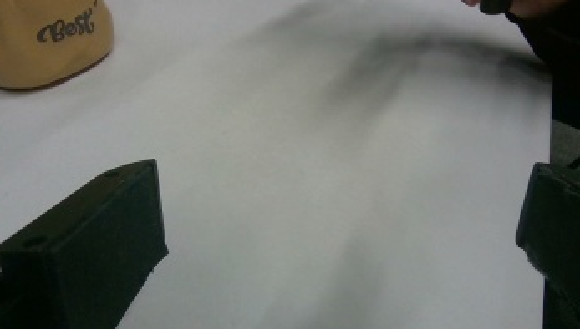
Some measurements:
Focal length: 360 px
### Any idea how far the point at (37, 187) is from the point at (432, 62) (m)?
0.303 m

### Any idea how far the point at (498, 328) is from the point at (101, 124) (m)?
0.226 m

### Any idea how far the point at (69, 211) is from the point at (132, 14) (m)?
0.261 m

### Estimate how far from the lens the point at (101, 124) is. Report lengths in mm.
203 mm

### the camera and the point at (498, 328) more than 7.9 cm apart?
yes

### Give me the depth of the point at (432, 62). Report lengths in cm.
31.9 cm

